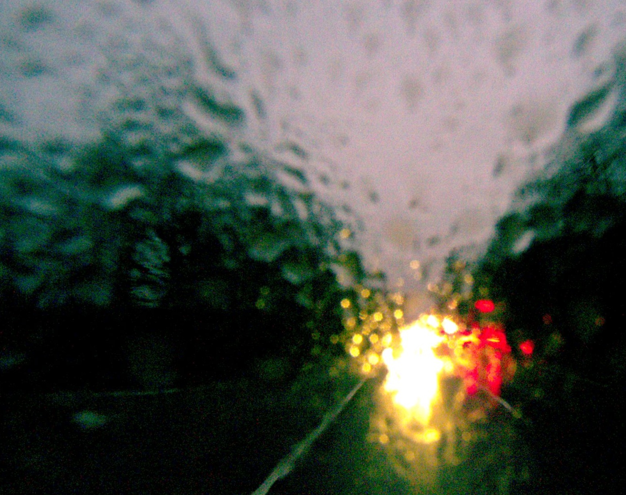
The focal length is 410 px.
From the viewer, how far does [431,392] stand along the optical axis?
9.71 metres

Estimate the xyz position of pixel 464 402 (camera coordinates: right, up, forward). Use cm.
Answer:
(327, -331, 822)

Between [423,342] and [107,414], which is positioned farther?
[423,342]

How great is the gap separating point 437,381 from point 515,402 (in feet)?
13.6

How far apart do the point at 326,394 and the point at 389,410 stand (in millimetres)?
3275

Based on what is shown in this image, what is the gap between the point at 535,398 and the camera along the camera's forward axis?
8.03m

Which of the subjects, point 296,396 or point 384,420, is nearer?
point 384,420

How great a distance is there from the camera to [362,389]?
11.4 meters

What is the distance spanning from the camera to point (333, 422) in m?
7.36

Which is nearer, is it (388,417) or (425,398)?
(388,417)

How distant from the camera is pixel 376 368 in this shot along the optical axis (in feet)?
57.0

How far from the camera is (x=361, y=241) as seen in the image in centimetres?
5653

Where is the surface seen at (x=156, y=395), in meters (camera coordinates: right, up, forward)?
(-5.63, -5.46, 16.15)

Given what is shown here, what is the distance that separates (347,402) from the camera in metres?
9.42

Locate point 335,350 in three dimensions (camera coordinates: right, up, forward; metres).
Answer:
(2.27, -10.69, 43.50)

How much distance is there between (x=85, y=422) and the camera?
35.8 feet

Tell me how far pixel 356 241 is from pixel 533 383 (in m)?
43.9

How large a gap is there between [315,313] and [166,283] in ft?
74.8

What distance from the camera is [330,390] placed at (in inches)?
473

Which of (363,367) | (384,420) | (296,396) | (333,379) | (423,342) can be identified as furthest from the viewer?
(423,342)

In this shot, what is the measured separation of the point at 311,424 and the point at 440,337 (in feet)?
137

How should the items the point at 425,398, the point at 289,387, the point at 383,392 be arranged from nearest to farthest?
the point at 425,398
the point at 383,392
the point at 289,387

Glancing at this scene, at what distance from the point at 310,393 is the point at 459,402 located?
16.3 feet
